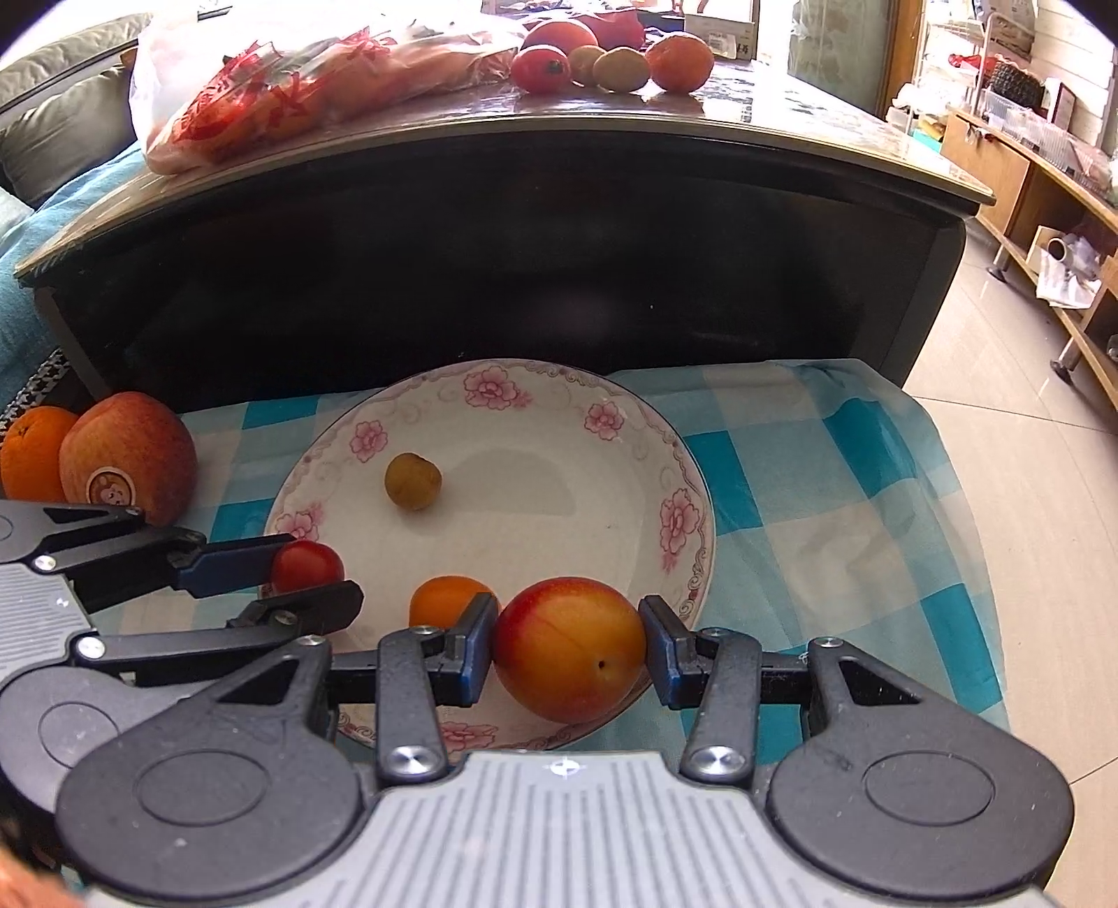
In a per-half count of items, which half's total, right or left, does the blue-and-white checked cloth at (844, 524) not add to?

left

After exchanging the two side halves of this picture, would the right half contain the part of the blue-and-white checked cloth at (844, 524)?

no

